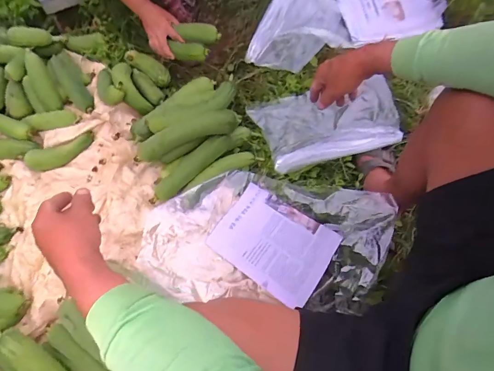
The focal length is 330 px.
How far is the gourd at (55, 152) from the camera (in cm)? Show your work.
Edge pixels: (23, 161), (94, 138)
True span ≈ 19.9 cm
Apparent span = √((94 − 23)² + (161 − 138)²) = 75 px
Distance from the camera = focal length × true span / apparent span = 330 × 19.9 / 75 = 87.6 cm
